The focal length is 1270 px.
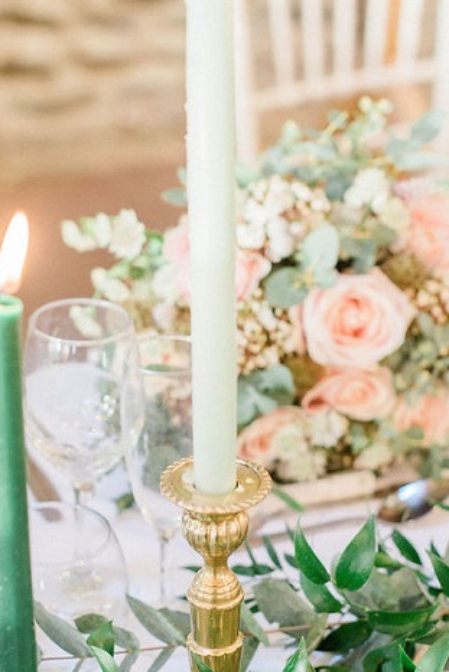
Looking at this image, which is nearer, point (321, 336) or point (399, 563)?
point (399, 563)

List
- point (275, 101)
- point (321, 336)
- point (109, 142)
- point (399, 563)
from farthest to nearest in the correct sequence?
point (109, 142), point (275, 101), point (321, 336), point (399, 563)

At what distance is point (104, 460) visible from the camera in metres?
1.06

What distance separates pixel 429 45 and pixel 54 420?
3119 mm

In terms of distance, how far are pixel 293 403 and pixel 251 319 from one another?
97 millimetres

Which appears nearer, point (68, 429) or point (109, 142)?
point (68, 429)

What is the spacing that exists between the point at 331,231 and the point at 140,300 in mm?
202

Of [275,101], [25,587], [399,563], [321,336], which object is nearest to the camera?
[25,587]

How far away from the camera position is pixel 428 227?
120 centimetres

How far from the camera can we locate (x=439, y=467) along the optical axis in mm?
1178

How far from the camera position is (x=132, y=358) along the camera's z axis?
0.98m

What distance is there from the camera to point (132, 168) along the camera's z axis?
3734 millimetres

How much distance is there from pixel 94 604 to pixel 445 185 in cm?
53

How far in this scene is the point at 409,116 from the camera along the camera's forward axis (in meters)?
3.20

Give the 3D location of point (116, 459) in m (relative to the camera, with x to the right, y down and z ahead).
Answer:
(-0.09, 0.10, 1.06)

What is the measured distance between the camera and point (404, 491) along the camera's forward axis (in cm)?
116

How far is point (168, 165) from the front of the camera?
375 centimetres

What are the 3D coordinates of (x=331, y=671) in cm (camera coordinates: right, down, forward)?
(7, 22, 83)

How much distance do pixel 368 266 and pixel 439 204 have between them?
0.35 feet

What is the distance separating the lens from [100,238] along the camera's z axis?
1.20 metres

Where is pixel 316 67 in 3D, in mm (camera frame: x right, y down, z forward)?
(170, -491, 2360)

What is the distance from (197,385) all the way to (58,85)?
3.04m

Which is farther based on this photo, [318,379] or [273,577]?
[318,379]
